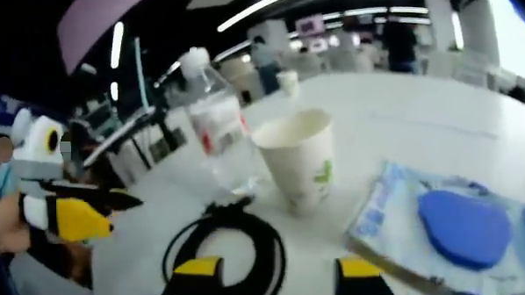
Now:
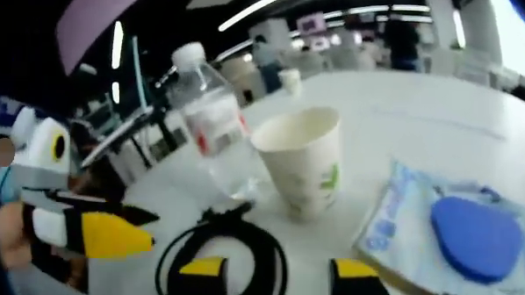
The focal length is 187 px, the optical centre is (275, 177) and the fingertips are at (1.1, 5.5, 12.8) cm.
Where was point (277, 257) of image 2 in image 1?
[277, 247]
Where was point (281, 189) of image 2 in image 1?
[280, 185]
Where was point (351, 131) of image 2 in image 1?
[347, 133]
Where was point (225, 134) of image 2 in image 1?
[227, 134]
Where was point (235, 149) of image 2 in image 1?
[237, 148]
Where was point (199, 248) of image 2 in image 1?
[203, 239]
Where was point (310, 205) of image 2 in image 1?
[306, 200]
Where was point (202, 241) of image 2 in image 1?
[206, 232]
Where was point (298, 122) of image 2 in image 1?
[295, 122]
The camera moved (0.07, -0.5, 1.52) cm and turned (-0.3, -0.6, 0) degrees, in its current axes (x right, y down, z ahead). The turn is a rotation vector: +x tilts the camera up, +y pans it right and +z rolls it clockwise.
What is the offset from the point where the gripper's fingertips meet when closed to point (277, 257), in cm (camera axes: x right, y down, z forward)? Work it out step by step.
Same point in image 1: (277, 247)
Lens distortion: too large to triangulate
Depth by eye ≈ 13.7 cm
Right of the camera ≈ 0.2 cm
Down from the camera ≈ 6.3 cm
Offset = (right, down, depth) − fingertips = (0.2, 6.3, 13.7) − (1.1, 5.5, 12.8) = (-0.9, 0.8, 0.9) cm
Is that point where the fingertips would close? maybe
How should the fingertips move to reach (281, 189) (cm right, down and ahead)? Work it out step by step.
Same point in image 1: (280, 185)
Lens distortion: small
Corrected for the turn = (280, 185) rotated by (0.3, 0.6, 0) degrees = (282, 184)
Shift in y = 184 − 189 = -5 px, too small to triangulate
Depth by eye ≈ 13.9 cm
Right of the camera = (x − centre x) × depth ÷ focal length = (281 − 275) × 13.9 ÷ 187 = 0.4 cm
Down from the camera = (y − centre y) × depth ÷ focal length = (189 − 177) × 13.9 ÷ 187 = 0.9 cm
Offset = (right, down, depth) − fingertips = (0.4, 0.9, 13.9) − (1.1, 5.5, 12.8) = (-0.7, -4.6, 1.1) cm
Is that point where the fingertips would close? no
